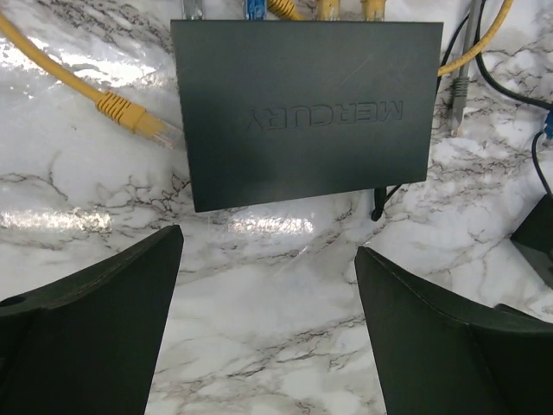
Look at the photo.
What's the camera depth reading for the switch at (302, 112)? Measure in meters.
0.194 metres.
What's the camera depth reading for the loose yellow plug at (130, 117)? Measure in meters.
0.170 metres.
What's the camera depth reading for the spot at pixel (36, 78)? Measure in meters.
0.173 metres.
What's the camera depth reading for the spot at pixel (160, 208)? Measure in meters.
0.211 metres.
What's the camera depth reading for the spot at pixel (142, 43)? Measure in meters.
0.183 metres.
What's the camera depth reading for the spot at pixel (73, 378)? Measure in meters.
0.075 metres.
